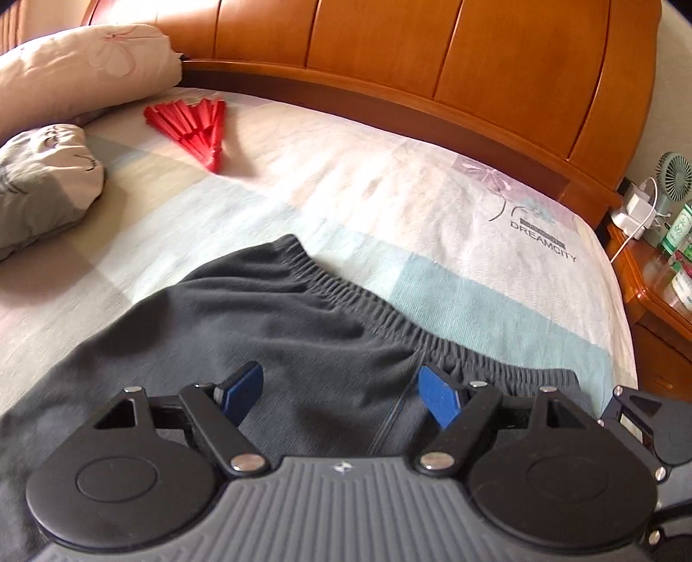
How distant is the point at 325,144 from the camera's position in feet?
1.367

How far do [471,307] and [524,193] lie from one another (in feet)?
0.989

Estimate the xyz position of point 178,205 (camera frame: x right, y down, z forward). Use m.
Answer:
(-0.161, -0.086, 0.282)

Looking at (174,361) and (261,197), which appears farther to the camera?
(261,197)

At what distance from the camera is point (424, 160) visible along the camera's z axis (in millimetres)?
428

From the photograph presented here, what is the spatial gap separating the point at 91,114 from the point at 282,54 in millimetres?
393

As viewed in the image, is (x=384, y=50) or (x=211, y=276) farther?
(x=384, y=50)

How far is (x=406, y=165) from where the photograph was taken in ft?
1.317

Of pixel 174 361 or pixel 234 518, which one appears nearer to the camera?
pixel 234 518

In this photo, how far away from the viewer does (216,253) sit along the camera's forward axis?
24.6cm

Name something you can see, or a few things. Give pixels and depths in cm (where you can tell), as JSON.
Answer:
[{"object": "nightstand", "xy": [658, 277]}, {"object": "wooden headboard", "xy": [433, 52], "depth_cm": 41.3}, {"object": "elastic waistband", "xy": [389, 311], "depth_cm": 21.4}, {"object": "red folding fan", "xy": [195, 126], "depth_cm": 37.5}, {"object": "patterned bedsheet", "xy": [433, 208], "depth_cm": 33.8}]

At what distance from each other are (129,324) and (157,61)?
1.960 ft

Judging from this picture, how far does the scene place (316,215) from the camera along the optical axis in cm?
29.9

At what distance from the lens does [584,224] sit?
1.379 ft

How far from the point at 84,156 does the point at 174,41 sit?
1.960 feet

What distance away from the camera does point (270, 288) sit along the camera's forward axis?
0.708 feet

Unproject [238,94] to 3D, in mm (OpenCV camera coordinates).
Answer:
(-214, -405, 549)

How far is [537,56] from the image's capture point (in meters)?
0.340
